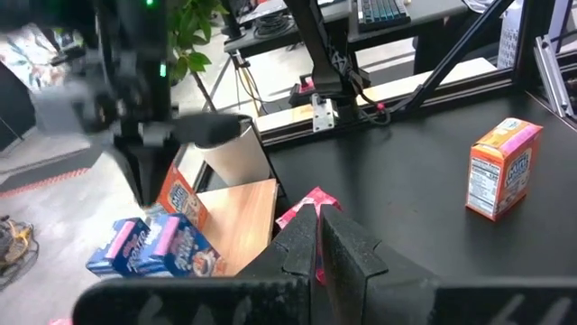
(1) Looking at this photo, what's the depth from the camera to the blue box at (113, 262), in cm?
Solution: 34.9
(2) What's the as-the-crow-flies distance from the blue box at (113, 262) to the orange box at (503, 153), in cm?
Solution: 48.0
